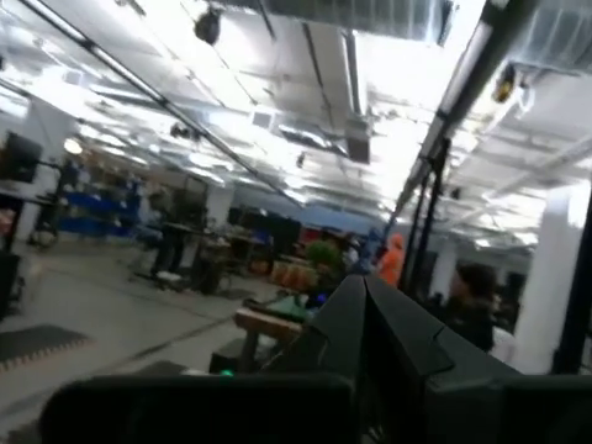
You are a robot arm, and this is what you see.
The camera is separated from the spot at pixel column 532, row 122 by 388.4 cm.
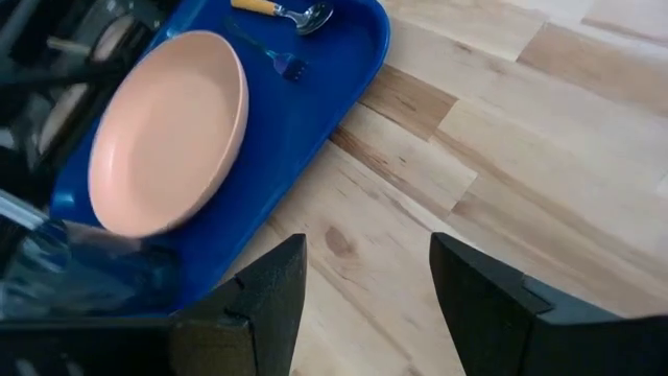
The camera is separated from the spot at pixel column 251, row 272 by 7.5 cm.
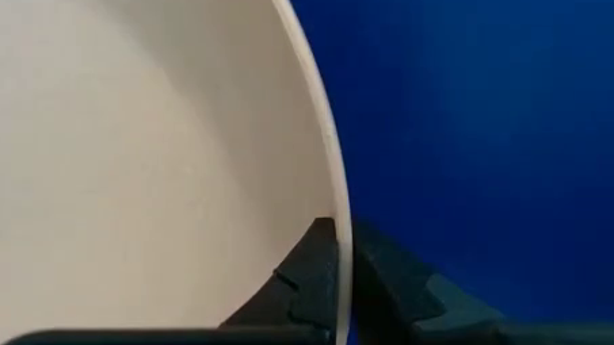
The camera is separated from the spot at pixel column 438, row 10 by 12.6 cm.
